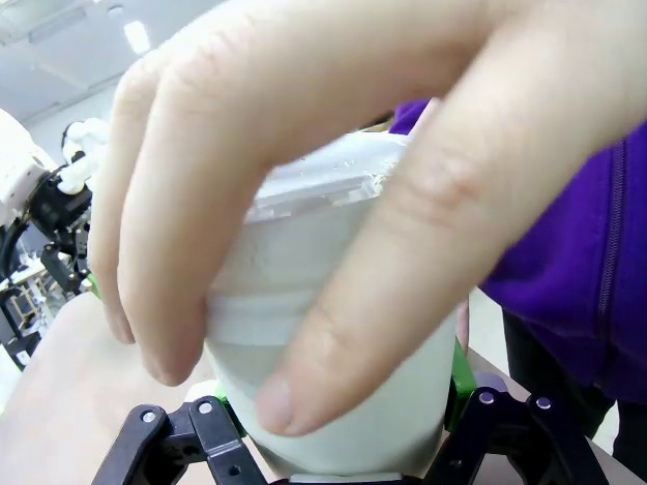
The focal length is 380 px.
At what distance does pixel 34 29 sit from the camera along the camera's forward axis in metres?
2.088

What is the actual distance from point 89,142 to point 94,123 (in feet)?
0.416

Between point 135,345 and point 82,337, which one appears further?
point 82,337

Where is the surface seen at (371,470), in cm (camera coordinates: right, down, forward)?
(1.3, 6.1, 8.9)

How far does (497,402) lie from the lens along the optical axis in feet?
0.296

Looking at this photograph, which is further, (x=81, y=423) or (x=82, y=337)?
(x=82, y=337)

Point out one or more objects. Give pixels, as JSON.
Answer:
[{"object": "lid", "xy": [320, 184]}, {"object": "cup", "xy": [381, 432]}]

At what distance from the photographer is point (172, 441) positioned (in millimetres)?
87

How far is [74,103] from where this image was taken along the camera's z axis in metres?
5.013

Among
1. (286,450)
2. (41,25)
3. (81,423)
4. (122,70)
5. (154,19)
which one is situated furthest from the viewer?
(122,70)

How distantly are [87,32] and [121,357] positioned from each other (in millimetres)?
3840

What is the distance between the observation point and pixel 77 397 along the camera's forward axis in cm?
38.4

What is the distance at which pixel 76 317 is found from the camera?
64.9 centimetres

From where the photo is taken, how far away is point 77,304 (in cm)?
72.2

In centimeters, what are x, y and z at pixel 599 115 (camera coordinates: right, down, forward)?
(5.1, -2.4, 5.3)

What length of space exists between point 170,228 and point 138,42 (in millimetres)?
5196

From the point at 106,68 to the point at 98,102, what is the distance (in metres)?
1.008

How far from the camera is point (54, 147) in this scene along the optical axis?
504.0 centimetres
